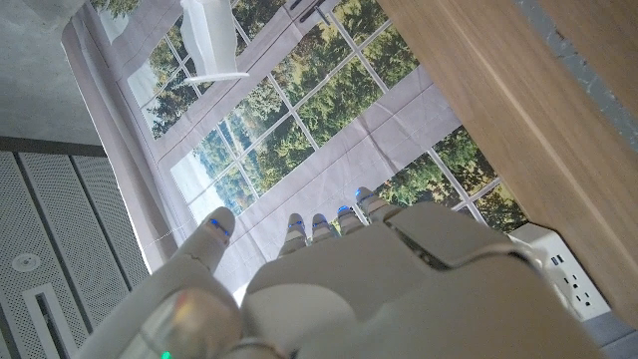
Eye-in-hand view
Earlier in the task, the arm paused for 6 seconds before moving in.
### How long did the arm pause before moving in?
It paused for 6 seconds.

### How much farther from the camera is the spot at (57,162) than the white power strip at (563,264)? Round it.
Roughly 82 cm

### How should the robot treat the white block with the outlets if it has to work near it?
Keep liquids and metal tools away from its openings, and grip it only by its outer casing.

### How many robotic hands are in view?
There is one robotic hand in view.

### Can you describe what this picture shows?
A grey robotic hand reaches toward a cloth or backdrop printed with windows and trees, with a wooden surface and a white outlet block to the right.

